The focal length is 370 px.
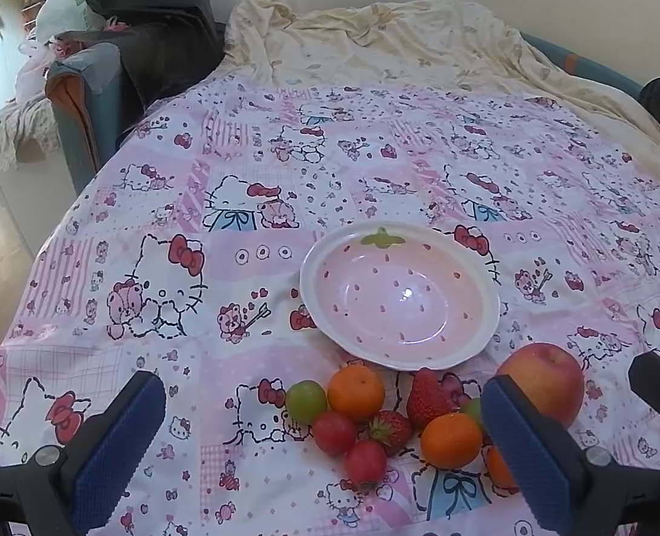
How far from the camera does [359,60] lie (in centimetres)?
106.0

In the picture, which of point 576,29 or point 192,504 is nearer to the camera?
point 192,504

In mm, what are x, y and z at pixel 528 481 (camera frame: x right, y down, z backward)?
(49, 52, -70)

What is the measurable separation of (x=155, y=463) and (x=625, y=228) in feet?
2.233

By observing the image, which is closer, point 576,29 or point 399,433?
point 399,433

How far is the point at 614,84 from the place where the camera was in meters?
0.808

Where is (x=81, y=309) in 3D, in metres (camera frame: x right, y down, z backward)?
(-0.241, 0.041, -0.303)

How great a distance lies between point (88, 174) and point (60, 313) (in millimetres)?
294

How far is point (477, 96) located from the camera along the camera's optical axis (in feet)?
3.001

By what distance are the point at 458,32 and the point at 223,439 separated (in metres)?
1.630

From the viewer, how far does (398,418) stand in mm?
245

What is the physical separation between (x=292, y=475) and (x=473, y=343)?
0.631 feet

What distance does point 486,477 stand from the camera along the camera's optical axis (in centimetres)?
22.2

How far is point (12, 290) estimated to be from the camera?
933 millimetres

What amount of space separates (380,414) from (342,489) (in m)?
0.062

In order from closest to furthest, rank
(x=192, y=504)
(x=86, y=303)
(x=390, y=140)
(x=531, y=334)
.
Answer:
(x=192, y=504) < (x=86, y=303) < (x=531, y=334) < (x=390, y=140)

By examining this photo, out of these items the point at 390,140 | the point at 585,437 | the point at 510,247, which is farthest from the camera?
the point at 390,140

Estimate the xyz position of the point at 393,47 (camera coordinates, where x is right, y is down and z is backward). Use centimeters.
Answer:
(24.3, -83.0, -121.7)

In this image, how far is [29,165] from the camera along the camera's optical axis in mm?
602

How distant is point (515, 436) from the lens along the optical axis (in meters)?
0.082

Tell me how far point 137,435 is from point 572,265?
1.575 feet

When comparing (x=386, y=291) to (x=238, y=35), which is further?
(x=238, y=35)

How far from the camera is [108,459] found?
0.223ft
